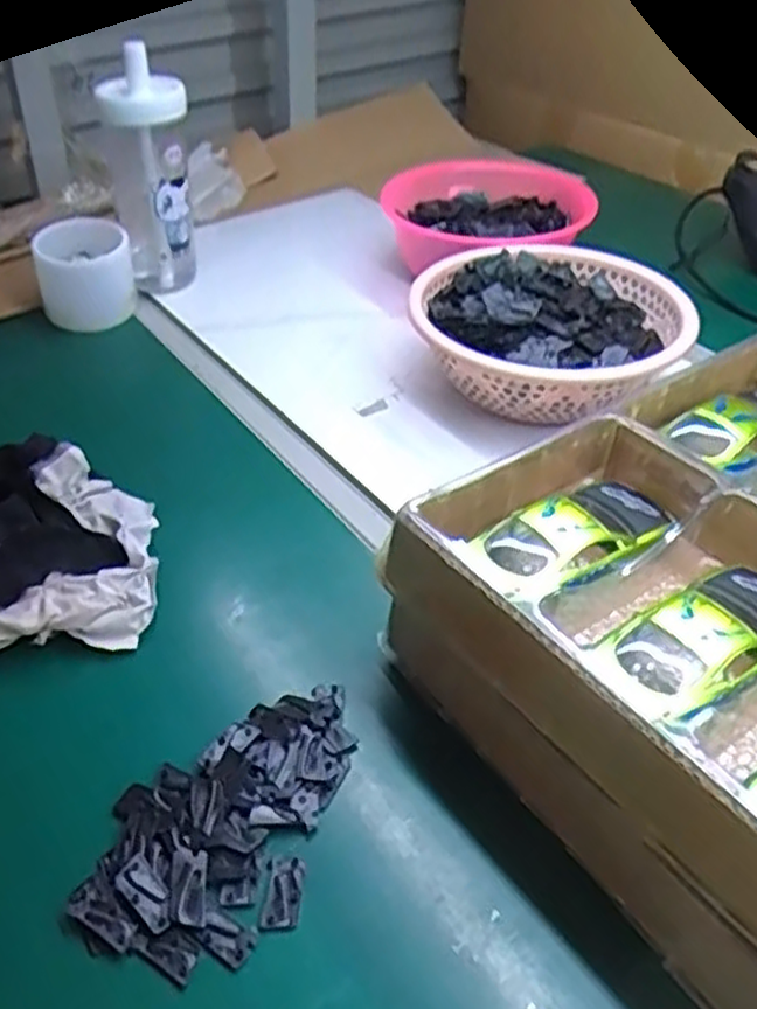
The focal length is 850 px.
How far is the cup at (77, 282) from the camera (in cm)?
80.8
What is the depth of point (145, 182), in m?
0.740
